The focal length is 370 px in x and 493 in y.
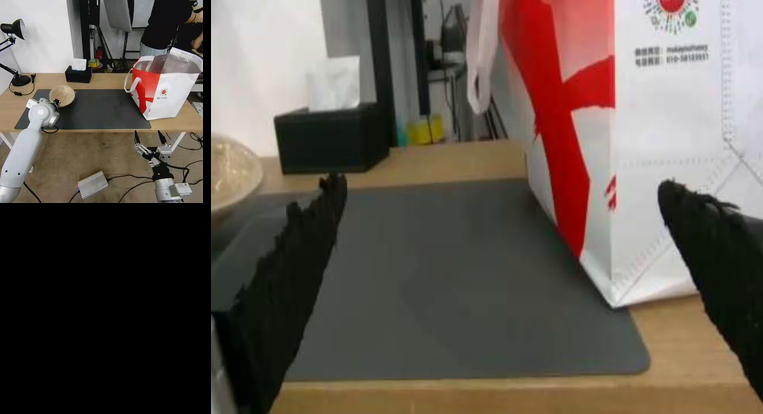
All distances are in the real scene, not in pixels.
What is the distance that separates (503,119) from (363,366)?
9.868ft

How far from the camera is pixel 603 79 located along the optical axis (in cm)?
30.4

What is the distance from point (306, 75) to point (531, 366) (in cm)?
73.4

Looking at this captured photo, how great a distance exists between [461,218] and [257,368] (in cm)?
45.5

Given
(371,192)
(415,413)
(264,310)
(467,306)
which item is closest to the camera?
(264,310)

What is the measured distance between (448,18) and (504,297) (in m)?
2.628

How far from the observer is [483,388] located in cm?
28.9

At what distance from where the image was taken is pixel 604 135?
311 millimetres

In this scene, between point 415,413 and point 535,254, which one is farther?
point 535,254

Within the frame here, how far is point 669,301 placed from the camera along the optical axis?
351 mm

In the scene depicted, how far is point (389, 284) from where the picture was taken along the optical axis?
404 mm

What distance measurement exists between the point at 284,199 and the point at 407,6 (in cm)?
90.5

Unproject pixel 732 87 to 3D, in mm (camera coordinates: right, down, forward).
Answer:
(196, -72, 304)

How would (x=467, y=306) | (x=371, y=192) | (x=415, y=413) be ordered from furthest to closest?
(x=371, y=192) → (x=467, y=306) → (x=415, y=413)

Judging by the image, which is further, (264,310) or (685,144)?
(685,144)

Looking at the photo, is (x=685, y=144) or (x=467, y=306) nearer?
(x=685, y=144)

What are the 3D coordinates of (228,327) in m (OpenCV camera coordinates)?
(-0.050, 0.018, 0.071)

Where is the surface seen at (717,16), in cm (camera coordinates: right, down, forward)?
(18.0, -11.2, 29.6)

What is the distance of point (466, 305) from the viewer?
0.368 meters

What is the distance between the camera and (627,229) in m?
0.323

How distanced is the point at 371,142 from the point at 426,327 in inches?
19.38

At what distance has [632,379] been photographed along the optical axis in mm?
288

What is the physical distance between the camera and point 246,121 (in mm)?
927
